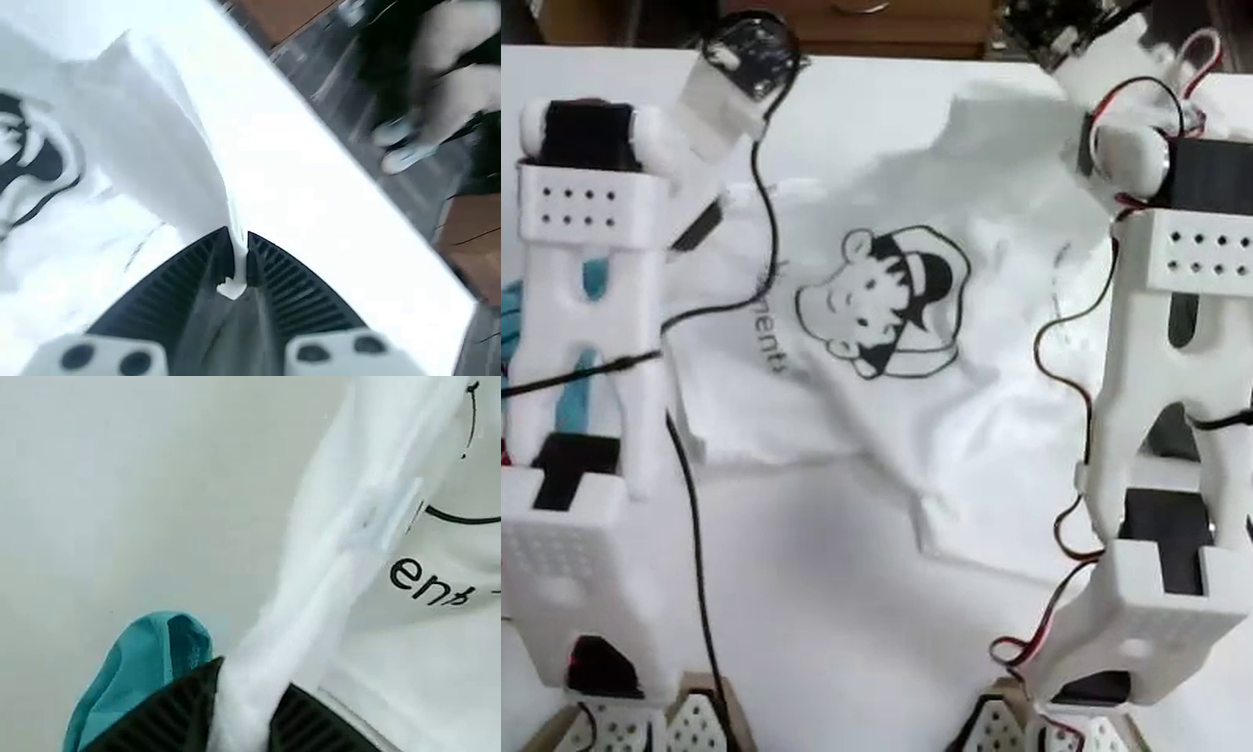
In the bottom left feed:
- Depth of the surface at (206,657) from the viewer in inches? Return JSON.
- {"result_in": 10.0}
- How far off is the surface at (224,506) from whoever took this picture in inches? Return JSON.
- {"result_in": 10.4}
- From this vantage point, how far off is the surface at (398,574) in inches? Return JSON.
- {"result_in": 9.4}
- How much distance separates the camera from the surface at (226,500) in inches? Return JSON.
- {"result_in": 10.4}
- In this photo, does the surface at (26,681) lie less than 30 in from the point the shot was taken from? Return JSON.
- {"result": true}
